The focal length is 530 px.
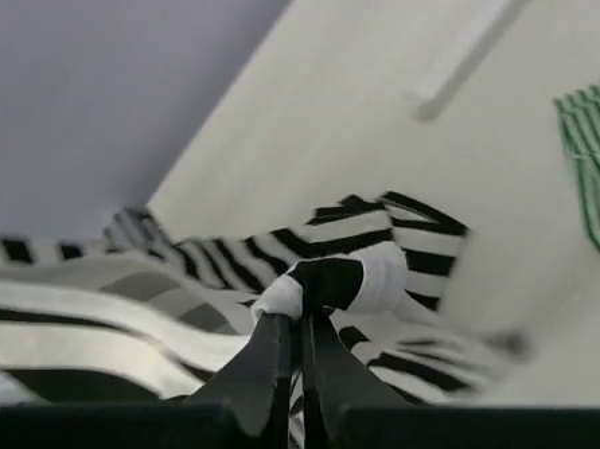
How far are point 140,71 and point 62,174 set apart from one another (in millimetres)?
180

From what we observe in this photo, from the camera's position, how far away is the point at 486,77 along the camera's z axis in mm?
521

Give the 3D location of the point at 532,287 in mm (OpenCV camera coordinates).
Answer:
(192, 52, 431)

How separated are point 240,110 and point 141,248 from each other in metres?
0.24

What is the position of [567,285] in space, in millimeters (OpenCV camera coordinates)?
(213, 49, 415)

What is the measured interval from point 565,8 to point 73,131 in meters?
0.60

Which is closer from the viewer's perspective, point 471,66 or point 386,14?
point 471,66

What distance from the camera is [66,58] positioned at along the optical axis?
658 mm

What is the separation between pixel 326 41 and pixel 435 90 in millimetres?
203

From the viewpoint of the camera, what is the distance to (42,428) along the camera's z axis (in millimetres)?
33

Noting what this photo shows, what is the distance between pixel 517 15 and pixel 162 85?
0.47 meters

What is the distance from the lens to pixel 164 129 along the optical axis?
0.79m

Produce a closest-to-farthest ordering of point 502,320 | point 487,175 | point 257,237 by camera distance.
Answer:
point 502,320 → point 487,175 → point 257,237

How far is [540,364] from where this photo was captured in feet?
1.34

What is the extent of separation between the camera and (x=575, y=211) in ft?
1.41

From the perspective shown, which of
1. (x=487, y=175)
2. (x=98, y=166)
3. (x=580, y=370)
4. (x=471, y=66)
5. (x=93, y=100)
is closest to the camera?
(x=580, y=370)

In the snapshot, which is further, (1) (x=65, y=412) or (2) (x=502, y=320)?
(2) (x=502, y=320)

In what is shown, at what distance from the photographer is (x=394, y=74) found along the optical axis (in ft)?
1.94

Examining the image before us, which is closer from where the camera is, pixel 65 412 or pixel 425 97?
pixel 65 412

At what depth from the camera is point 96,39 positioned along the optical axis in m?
0.67

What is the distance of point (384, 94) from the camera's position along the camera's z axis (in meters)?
0.59

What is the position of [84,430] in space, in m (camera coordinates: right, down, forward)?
(-0.014, 0.013, 0.033)

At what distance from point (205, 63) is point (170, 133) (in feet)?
0.38
